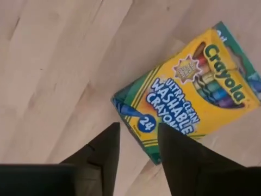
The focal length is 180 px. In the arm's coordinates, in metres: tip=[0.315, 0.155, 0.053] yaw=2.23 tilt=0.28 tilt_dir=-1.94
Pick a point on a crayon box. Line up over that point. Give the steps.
Crayon box: at (190, 89)
Going straight down, the gripper lands at: (144, 116)
Error right in the picture ~ 0.036 m
Error up in the picture ~ 0.022 m
Picture right, in the arm's axes = (cos(yaw), sin(yaw)) = (cos(2.23), sin(2.23)) = (-0.612, 0.790)
Picture up, in the arm's axes = (-sin(yaw), cos(yaw)) = (-0.790, -0.612)
Move = error right * picture right + error up * picture up = 0.036 * (-0.612, 0.790) + 0.022 * (-0.790, -0.612) = (-0.039, 0.015) m
Target = tip + move = (0.315, 0.155) + (-0.039, 0.015) = (0.276, 0.170) m
Length of the move = sqrt((-0.039)**2 + 0.015**2) = 0.042 m
Lined up before the move (within 0.02 m)? 0.042 >= 0.02, so no
